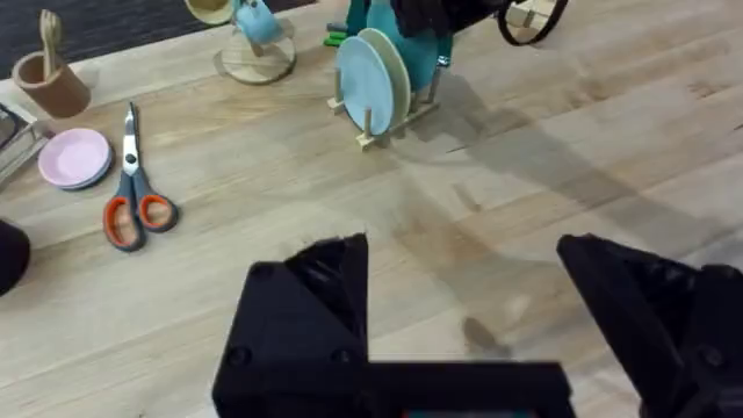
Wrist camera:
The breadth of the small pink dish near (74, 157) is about 8 centimetres.
